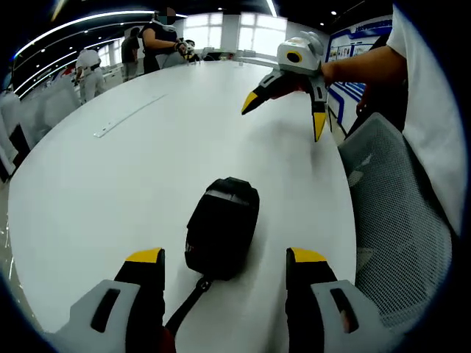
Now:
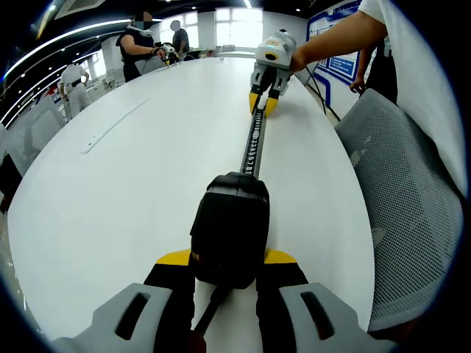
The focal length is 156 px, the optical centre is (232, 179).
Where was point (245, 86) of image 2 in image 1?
hidden
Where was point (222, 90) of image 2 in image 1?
[236, 96]
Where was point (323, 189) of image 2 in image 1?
[315, 203]
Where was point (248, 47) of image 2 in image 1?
[269, 55]
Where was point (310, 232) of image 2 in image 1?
[295, 240]
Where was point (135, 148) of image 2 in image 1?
[146, 141]
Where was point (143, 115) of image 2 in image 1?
[158, 110]
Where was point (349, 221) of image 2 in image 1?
[336, 237]
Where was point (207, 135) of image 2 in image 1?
[215, 139]
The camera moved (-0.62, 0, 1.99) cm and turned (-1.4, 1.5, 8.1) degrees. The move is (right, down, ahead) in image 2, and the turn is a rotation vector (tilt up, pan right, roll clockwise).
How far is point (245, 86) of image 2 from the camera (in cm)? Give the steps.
Match in image 1: hidden, so can't triangulate
Depth ≈ 51.4 cm
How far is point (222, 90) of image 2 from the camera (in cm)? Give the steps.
Match in image 1: (236, 96)
Lens distortion: too large to triangulate
Depth ≈ 47.5 cm
